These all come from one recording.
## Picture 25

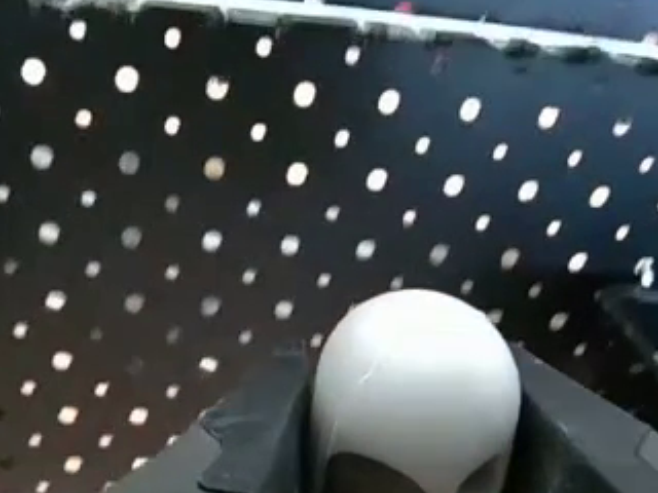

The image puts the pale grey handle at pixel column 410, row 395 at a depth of 8.0 centimeters.
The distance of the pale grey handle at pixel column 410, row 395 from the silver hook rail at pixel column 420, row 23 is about 13.6 centimeters.
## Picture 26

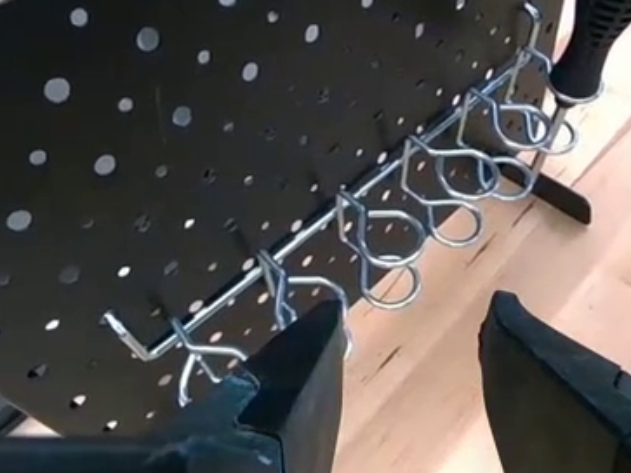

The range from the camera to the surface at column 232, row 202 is 20.4 centimeters.
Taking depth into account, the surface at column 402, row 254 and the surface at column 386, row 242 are 2.1 centimeters apart.
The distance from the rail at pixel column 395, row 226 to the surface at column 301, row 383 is 22.0 centimeters.
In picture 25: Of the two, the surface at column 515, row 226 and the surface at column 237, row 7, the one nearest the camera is the surface at column 237, row 7.
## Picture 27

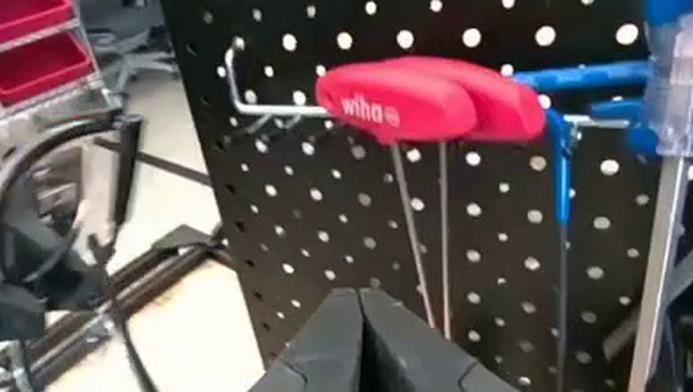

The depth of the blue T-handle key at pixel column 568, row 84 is 19.8 centimeters.
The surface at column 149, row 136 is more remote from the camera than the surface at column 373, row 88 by 299.1 centimeters.
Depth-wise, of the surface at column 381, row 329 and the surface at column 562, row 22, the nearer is the surface at column 381, row 329.
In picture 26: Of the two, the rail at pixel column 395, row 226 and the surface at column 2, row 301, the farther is the rail at pixel column 395, row 226.
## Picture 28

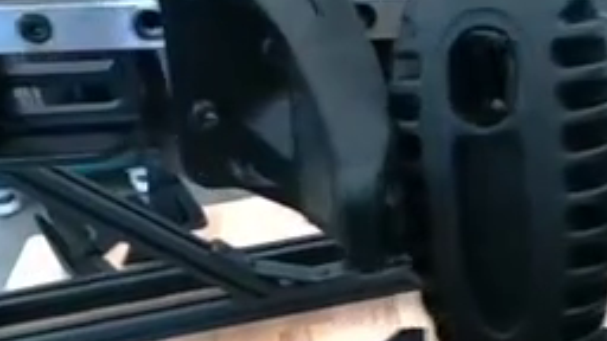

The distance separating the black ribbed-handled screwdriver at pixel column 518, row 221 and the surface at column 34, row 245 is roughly 70.8 centimeters.
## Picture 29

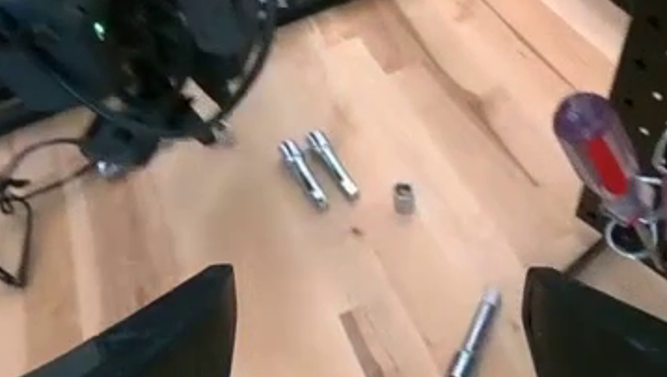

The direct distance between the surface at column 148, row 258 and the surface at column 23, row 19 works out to 23.6 centimeters.
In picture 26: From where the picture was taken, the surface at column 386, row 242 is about 29.0 centimeters away.
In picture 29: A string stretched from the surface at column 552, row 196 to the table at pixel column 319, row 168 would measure 18.4 centimeters.
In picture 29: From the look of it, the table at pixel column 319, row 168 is 50.3 centimeters from the camera.
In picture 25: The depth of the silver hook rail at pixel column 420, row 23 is 18.8 centimeters.
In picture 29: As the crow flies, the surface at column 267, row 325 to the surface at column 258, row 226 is 8.6 centimeters.
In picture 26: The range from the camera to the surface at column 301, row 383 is 7.1 centimeters.
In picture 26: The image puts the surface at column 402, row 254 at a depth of 30.7 centimeters.
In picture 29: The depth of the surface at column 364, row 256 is 44.4 centimeters.
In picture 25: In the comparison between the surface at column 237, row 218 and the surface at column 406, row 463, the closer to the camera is the surface at column 406, row 463.
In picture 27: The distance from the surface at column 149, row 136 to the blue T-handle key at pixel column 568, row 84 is 323.0 centimeters.
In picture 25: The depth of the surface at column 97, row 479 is 26.3 centimeters.
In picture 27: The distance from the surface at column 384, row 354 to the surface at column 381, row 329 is 0.5 centimeters.
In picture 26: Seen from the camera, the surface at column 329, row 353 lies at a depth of 8.4 centimeters.
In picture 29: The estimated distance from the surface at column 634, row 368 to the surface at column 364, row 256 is 37.2 centimeters.
